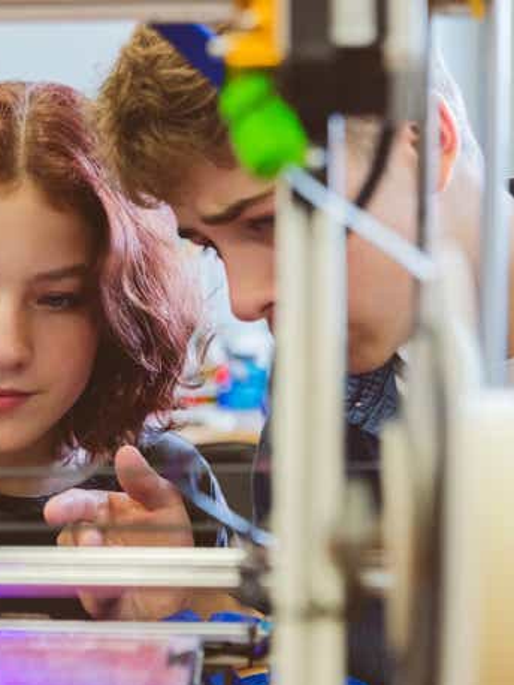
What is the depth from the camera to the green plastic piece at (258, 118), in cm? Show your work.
Edges: (243, 70), (280, 174)
Real size across the view ≈ 4.3 cm
Apparent size = √((280 - 243)² + (174 - 70)²) = 110 px
Focal length ≈ 2730 px
Depth = focal length × real size / apparent size = 2730 × 4.3 / 110 = 106.7 cm
